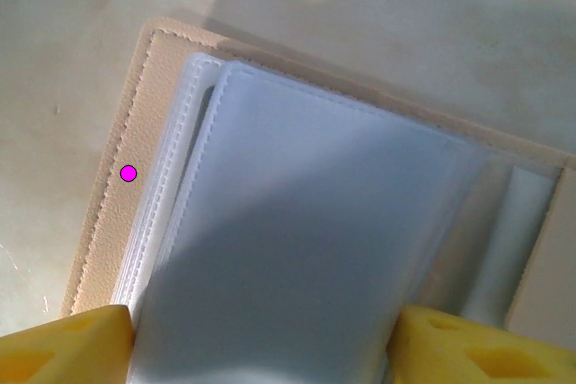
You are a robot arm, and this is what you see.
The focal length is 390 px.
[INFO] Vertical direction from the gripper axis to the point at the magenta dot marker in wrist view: Up.
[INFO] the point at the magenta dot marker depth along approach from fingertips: 2.4 cm.
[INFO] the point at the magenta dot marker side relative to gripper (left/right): Left.
